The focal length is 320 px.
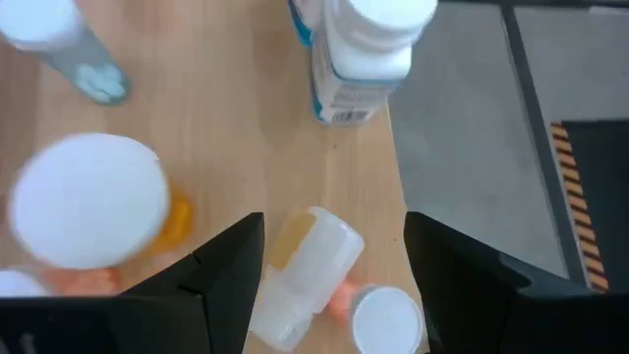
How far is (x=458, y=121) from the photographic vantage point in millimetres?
1290

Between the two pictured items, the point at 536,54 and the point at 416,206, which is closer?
the point at 416,206

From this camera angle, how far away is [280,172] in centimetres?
18.7

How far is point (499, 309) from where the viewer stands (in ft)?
0.203

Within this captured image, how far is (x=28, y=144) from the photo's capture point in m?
0.172

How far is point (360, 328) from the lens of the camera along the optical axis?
114 millimetres

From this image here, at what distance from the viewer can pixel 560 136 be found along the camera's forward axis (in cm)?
135.2

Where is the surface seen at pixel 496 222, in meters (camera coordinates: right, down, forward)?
(0.709, 0.181, 1.217)

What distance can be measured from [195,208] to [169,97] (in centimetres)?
6.9

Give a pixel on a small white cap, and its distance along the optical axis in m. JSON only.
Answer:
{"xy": [385, 317], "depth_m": 0.116}

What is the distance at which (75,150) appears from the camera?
0.108 metres

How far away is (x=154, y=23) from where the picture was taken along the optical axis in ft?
0.655

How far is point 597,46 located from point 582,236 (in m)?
0.932

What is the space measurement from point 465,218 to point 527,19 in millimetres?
1032

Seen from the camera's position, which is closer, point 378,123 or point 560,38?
point 378,123

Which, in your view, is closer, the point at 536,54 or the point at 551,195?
the point at 551,195

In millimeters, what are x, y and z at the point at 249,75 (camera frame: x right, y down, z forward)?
(-39, -62, 200)

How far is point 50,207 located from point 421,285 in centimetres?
12.1
